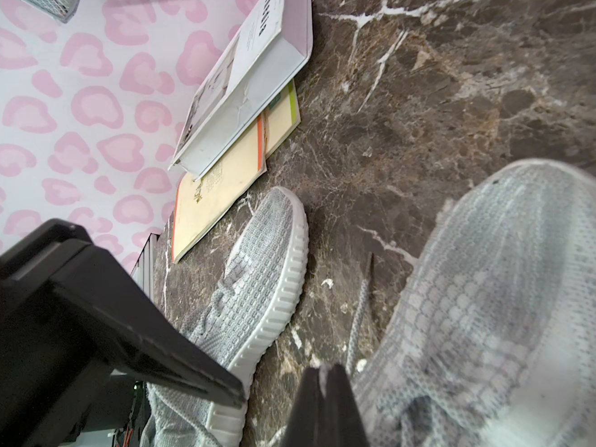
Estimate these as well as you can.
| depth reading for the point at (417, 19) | 9.2 inches |
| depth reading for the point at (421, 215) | 7.4 inches |
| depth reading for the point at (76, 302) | 4.5 inches |
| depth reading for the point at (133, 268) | 28.5 inches |
